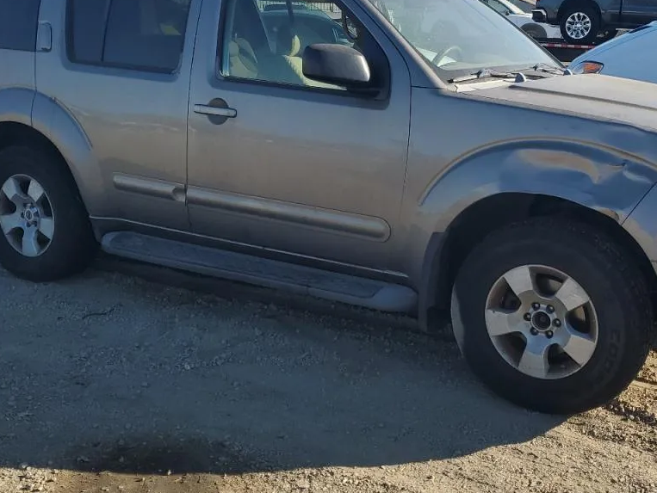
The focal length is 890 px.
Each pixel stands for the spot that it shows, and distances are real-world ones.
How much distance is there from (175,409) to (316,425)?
2.05ft

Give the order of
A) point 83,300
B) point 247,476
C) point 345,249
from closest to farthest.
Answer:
1. point 247,476
2. point 345,249
3. point 83,300

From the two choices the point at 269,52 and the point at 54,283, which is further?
the point at 54,283

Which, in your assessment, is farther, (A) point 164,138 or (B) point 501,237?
(A) point 164,138

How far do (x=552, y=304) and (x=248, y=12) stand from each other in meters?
2.25

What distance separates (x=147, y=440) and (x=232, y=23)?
2217 millimetres

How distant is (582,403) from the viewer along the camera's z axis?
3709 millimetres

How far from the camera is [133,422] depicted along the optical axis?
3.84 meters

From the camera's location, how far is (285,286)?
14.6 ft

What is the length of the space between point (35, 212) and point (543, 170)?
3.22 m

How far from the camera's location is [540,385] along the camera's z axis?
12.3 ft

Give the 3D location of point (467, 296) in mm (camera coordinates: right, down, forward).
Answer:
(608, 219, 3889)

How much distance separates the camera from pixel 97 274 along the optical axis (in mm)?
5740

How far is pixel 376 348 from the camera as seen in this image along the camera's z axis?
15.0ft

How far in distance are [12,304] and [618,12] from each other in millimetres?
15658

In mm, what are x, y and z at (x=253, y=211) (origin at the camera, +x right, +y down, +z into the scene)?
(-379, -182, 4593)

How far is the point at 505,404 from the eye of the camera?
393 centimetres

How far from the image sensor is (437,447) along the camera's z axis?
3.58 m

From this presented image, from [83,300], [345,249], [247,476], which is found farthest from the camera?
[83,300]

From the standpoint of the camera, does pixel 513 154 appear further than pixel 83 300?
No

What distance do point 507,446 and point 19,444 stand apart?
1926 mm

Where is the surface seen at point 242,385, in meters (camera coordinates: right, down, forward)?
(-0.39, 0.63, 4.15)

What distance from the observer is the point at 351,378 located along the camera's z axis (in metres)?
4.23
